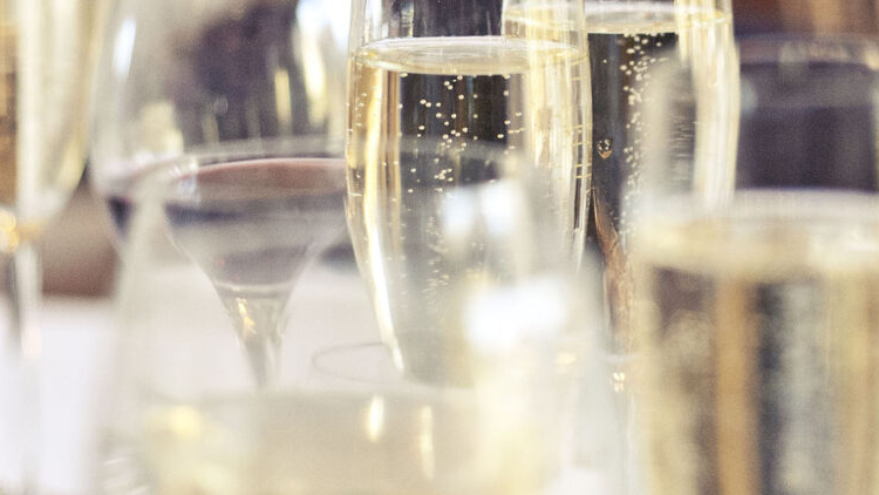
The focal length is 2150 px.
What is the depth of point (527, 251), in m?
0.479
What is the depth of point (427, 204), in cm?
53.9
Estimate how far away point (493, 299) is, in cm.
45.1
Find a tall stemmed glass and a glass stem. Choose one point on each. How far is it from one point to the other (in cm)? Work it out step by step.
Tall stemmed glass: at (456, 100), depth ≈ 53.8 cm
Glass stem: at (260, 333), depth ≈ 57.5 cm
Offset across the image ≈ 8.0 cm
Depth offset = 57.5 - 53.8 = 3.7 cm
Total distance = sqrt(offset across the image^2 + depth offset^2) = sqrt(8.0^2 + 3.7^2) = 8.8 cm
